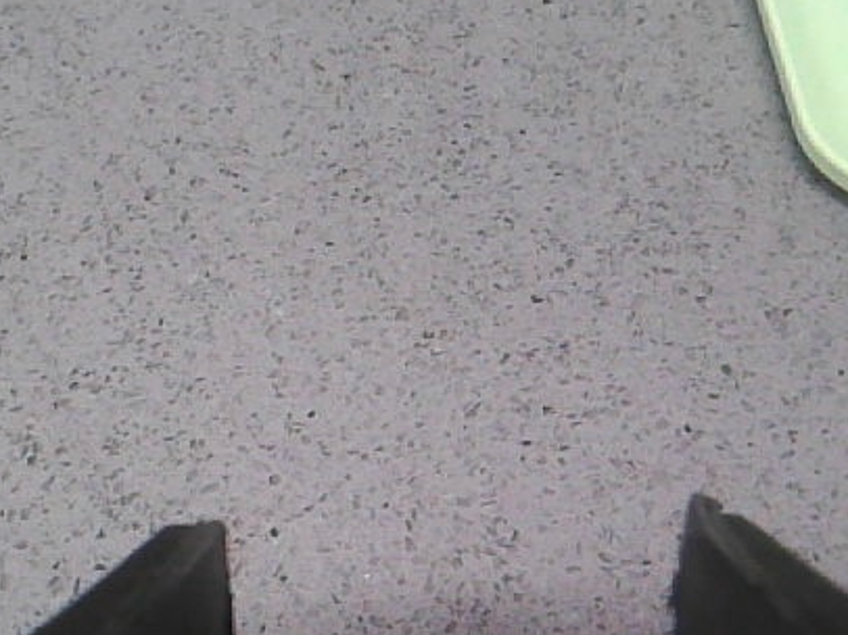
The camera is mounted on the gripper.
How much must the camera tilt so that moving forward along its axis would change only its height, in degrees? Roughly 33 degrees.
